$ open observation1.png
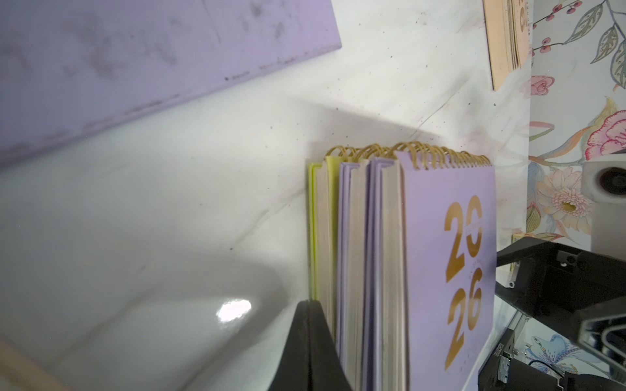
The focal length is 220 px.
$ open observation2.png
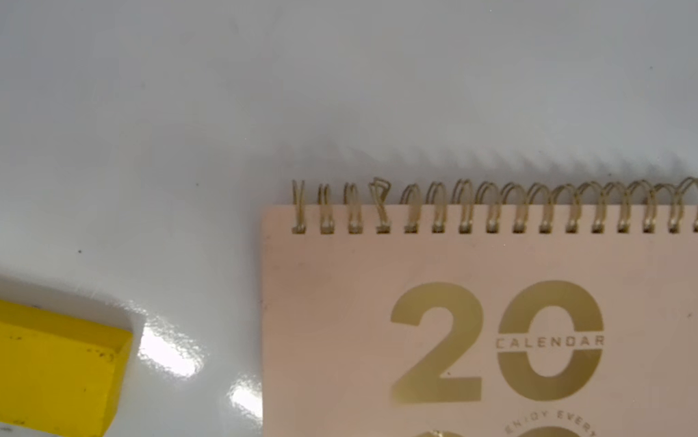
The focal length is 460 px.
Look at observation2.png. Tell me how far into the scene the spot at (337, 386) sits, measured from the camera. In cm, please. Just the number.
14
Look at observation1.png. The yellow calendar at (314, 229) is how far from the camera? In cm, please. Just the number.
11
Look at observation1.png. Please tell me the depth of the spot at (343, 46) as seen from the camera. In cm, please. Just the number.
12
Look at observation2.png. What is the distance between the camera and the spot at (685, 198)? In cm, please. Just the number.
16
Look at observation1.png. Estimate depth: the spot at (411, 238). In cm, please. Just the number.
8
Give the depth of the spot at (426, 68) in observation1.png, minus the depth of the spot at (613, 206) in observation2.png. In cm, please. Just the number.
3
